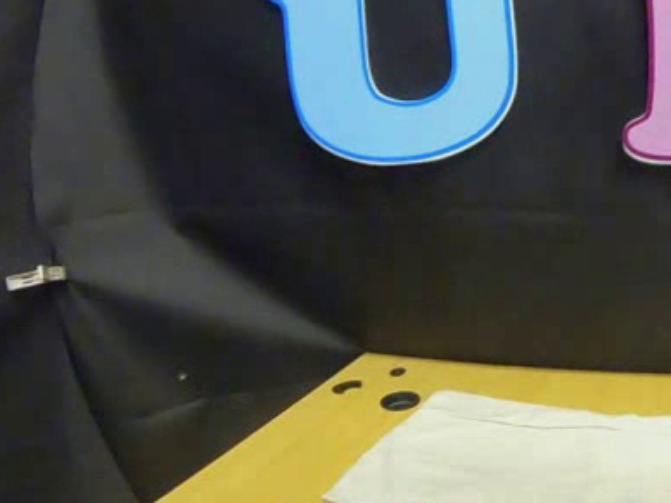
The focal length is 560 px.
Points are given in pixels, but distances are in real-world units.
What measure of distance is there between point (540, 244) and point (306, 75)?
36.9 centimetres

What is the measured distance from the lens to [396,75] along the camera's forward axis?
1.964 feet

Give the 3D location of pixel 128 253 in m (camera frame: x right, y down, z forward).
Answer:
(-0.356, 0.000, 0.895)

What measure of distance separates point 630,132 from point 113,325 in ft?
2.743

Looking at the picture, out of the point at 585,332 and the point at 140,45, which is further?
the point at 140,45

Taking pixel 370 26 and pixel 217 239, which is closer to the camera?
pixel 370 26

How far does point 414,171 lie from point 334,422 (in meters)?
0.362

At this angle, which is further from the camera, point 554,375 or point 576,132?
point 554,375

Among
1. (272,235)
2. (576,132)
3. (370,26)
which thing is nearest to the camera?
(576,132)

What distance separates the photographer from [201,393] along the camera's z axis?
0.939 metres

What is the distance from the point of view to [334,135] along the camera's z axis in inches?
26.18

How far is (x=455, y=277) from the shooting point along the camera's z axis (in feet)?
2.259

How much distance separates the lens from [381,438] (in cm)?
60.4

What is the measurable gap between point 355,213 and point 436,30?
0.278 meters

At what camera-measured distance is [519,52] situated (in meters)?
0.516

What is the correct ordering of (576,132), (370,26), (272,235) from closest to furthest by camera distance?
(576,132) → (370,26) → (272,235)

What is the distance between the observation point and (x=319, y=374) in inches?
35.52

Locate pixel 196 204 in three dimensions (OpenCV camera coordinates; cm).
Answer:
(-22.6, -8.1, 86.3)

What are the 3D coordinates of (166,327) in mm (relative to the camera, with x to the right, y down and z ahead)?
(-298, 138, 918)

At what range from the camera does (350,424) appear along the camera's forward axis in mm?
663

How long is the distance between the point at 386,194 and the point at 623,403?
408 millimetres

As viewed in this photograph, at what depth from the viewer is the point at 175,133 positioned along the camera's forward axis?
833 millimetres

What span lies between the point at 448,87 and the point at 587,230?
23.6cm
